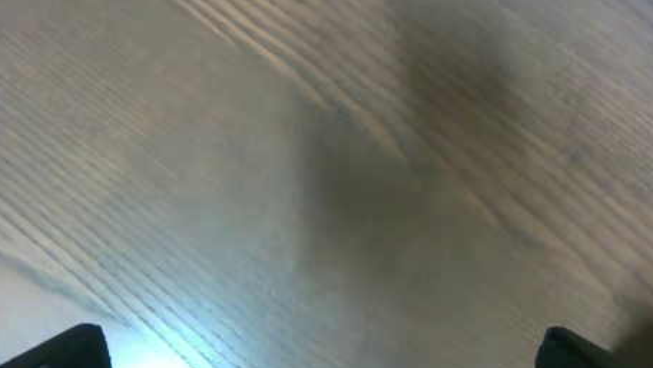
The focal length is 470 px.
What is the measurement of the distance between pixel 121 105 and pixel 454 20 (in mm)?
236

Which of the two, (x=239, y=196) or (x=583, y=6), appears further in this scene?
(x=583, y=6)

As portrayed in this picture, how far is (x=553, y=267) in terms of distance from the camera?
0.30 meters

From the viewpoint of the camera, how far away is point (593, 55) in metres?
0.34

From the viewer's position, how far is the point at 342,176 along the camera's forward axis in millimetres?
303

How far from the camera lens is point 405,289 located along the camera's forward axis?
0.962ft

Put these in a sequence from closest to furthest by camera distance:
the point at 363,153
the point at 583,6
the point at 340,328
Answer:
the point at 340,328
the point at 363,153
the point at 583,6

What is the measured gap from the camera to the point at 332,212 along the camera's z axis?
0.30 meters

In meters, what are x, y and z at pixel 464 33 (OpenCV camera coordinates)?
(0.098, -0.106, 0.331)

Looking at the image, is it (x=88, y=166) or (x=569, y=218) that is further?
(x=569, y=218)

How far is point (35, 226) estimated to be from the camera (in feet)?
0.92

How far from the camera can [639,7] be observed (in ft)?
1.15

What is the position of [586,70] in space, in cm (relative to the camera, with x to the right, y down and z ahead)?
(18.6, -8.1, 33.5)

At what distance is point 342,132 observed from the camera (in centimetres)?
30.8

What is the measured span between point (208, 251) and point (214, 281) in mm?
19

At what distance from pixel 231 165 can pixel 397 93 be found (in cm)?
12.1

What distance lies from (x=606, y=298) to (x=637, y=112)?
135 millimetres

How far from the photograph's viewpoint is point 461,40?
330 mm

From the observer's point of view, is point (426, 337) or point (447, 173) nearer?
point (426, 337)

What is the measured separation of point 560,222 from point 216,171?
229mm

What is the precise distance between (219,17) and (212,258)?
6.37 inches

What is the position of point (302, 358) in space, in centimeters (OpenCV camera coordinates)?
(-1.5, 10.6, 28.0)

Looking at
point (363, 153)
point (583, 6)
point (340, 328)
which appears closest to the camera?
point (340, 328)
